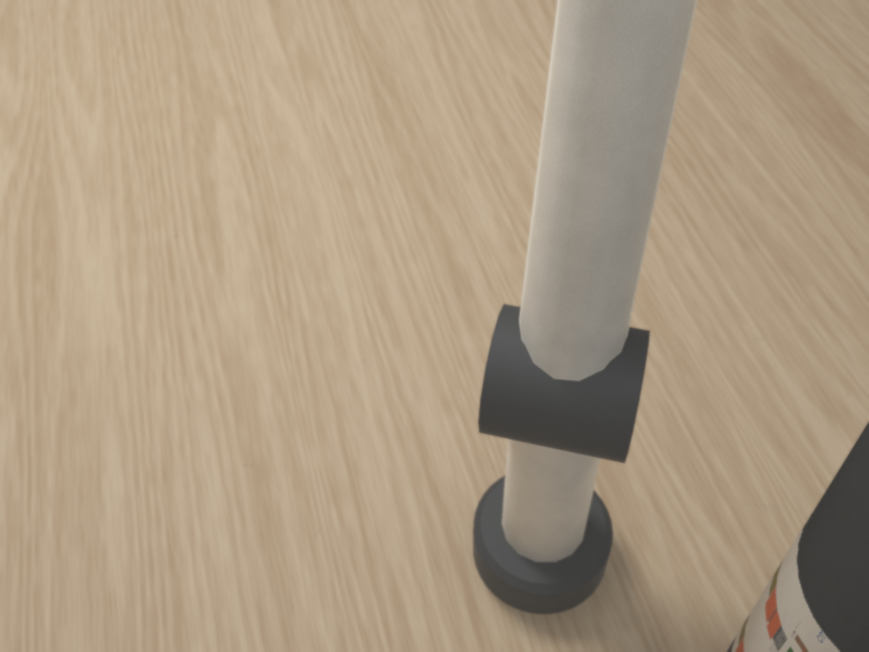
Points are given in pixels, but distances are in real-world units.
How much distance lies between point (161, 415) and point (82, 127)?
322mm

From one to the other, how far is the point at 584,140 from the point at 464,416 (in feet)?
1.001

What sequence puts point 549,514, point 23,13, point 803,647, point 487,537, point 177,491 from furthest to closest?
point 23,13 → point 177,491 → point 487,537 → point 549,514 → point 803,647

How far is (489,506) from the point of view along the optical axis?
512 millimetres

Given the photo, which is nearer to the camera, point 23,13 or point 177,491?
point 177,491

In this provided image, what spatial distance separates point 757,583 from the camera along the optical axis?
0.516 metres

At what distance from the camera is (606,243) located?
334mm

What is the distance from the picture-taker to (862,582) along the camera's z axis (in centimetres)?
30.8

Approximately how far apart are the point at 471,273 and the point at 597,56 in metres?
0.378

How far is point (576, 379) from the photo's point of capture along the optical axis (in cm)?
37.2

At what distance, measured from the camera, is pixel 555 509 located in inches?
17.53

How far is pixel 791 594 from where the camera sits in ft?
1.190

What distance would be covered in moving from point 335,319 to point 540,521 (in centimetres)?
24.7

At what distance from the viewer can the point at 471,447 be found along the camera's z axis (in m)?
0.577

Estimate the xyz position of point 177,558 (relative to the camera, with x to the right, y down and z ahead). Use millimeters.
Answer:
(-149, 135, 534)

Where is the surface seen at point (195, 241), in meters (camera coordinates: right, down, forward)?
(-0.181, -0.064, 0.697)

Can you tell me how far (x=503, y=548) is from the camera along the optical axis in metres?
0.496

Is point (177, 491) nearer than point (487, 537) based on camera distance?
No

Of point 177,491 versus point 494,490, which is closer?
point 494,490

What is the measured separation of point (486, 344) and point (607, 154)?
323 millimetres

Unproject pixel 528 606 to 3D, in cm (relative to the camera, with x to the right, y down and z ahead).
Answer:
(5.1, 15.2, 49.8)

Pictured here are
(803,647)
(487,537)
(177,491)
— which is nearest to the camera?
(803,647)

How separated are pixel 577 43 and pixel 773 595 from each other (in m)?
0.243
